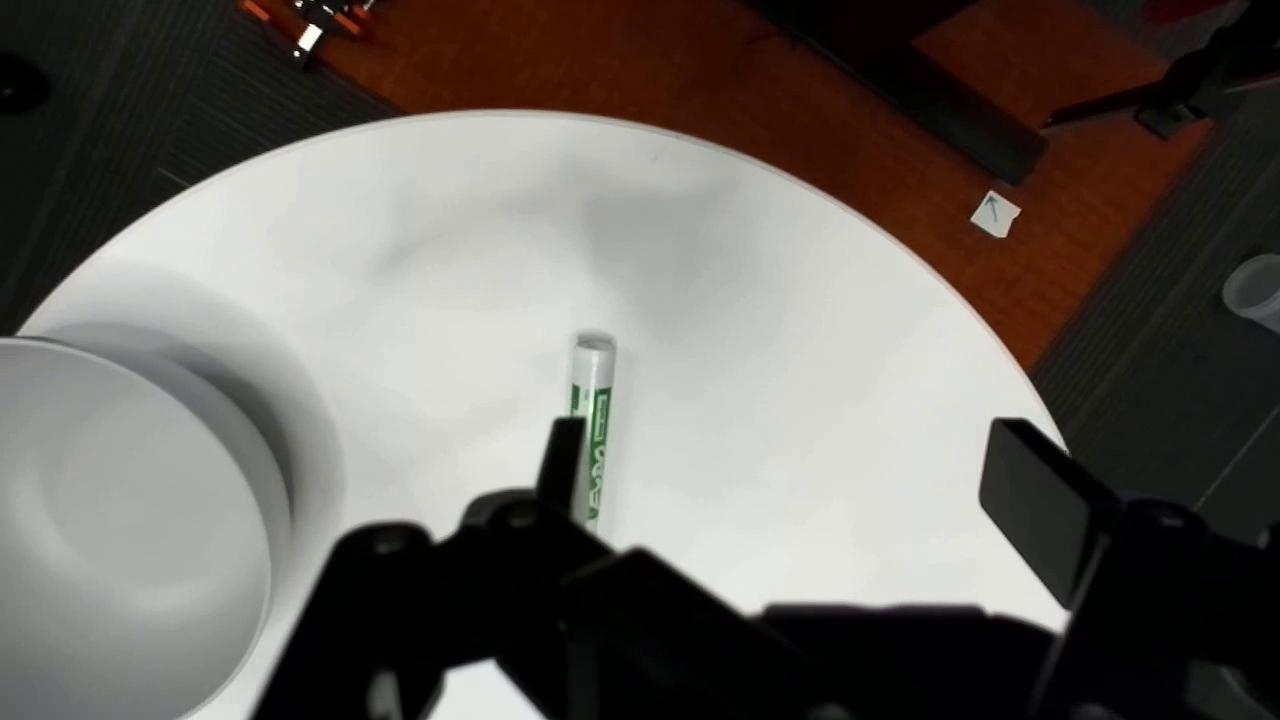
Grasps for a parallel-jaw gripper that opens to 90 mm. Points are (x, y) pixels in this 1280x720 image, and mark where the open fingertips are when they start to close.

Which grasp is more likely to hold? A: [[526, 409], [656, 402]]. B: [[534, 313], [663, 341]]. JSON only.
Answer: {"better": "A", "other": "slips"}

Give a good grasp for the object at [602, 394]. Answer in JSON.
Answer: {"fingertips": [[584, 441], [608, 306]]}

